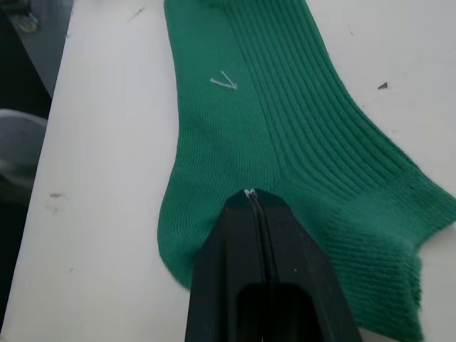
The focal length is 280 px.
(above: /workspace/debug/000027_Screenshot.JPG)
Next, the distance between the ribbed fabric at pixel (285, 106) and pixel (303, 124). approx. 1.2 centimeters
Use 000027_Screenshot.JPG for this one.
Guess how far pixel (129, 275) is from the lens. approx. 9.6 centimeters
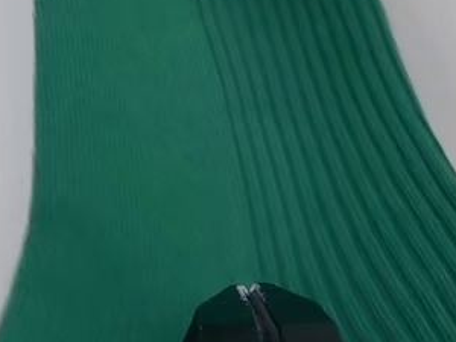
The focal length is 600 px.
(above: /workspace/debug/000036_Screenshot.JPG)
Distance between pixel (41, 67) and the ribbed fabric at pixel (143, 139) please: approx. 3.1 centimeters
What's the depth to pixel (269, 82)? approx. 12.9 centimeters
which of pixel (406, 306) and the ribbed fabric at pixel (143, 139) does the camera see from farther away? the ribbed fabric at pixel (143, 139)
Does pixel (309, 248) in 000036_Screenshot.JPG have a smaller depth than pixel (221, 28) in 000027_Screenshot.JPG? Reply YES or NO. YES
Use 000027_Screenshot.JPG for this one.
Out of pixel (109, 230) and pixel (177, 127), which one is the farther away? pixel (177, 127)
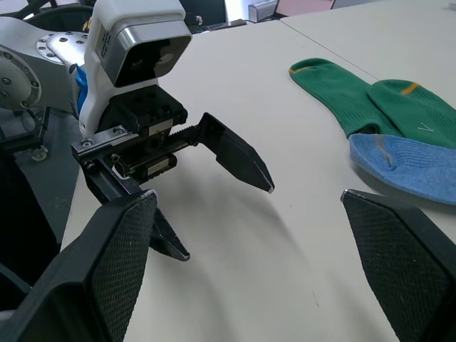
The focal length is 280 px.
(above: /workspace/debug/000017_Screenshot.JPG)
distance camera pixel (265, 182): approx. 18.3 centimeters
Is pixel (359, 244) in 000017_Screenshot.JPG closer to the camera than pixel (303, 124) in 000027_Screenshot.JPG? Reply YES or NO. YES
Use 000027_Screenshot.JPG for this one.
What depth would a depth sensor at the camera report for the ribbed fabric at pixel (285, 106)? approx. 12.3 centimeters
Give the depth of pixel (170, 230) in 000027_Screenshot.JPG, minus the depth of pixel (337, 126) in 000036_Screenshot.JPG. -2.3 centimeters
